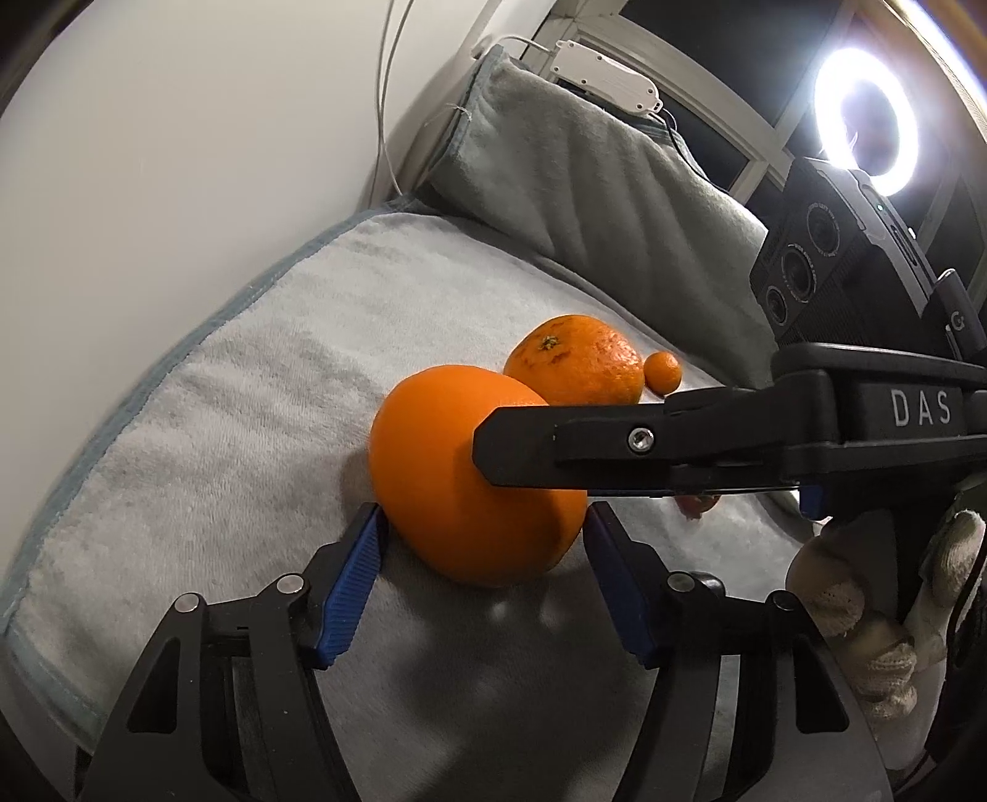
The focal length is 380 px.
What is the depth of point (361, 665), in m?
0.087
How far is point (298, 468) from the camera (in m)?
0.121
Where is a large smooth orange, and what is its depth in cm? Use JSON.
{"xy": [488, 535], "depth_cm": 9.1}
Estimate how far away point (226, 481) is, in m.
0.103
